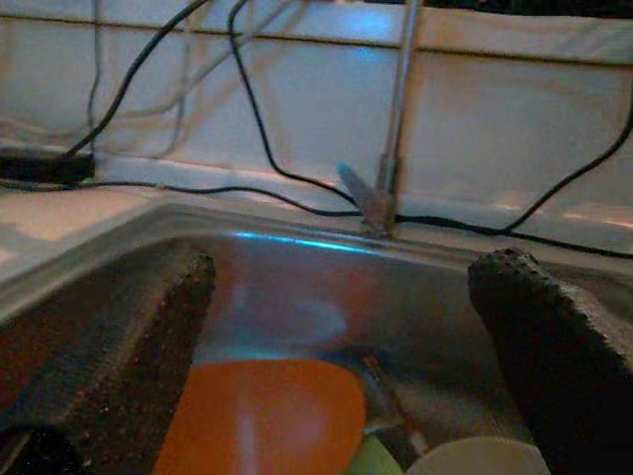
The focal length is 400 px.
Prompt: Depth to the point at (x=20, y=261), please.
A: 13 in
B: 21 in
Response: A

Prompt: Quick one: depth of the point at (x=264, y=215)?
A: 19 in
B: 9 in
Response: A

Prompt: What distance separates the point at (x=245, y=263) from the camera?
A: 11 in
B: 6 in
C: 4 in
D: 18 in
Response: D

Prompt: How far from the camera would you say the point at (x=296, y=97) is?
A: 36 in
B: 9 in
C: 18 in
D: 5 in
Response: C

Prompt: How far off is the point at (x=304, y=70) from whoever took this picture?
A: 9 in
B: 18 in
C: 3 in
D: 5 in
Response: B

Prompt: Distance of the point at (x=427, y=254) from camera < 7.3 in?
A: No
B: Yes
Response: A

